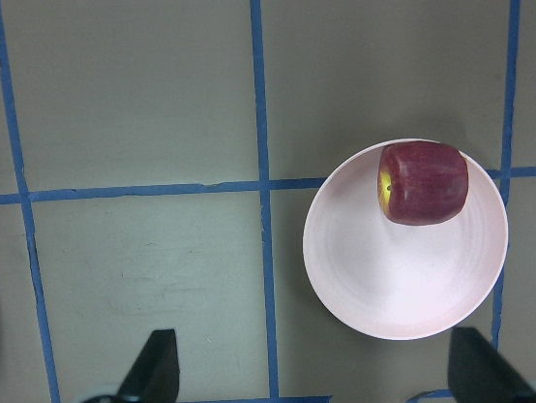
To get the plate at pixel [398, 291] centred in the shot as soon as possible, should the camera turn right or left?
right

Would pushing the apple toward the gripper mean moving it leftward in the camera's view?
yes

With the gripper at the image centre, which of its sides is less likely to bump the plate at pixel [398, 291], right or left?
left

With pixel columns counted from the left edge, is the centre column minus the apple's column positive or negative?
negative

